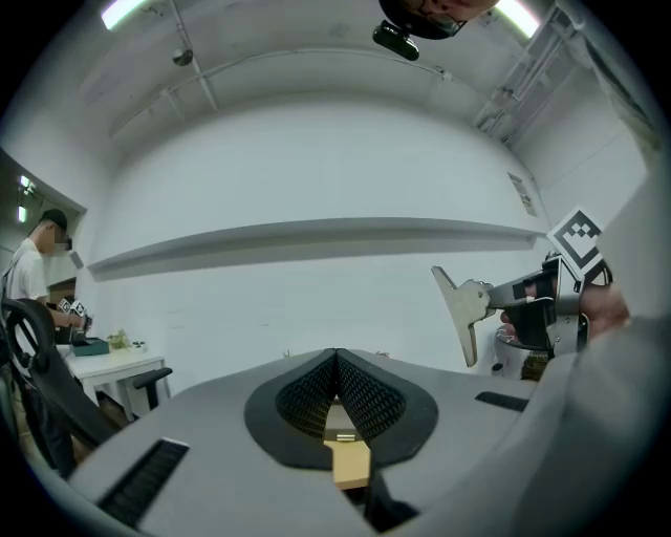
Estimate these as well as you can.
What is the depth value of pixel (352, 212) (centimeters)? 79.6
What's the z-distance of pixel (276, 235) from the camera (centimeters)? 90.1
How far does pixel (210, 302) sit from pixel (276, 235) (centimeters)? 58.1
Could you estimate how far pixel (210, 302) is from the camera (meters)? 0.807
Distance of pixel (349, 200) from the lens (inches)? 32.0
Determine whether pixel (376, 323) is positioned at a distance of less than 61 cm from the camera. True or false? False.
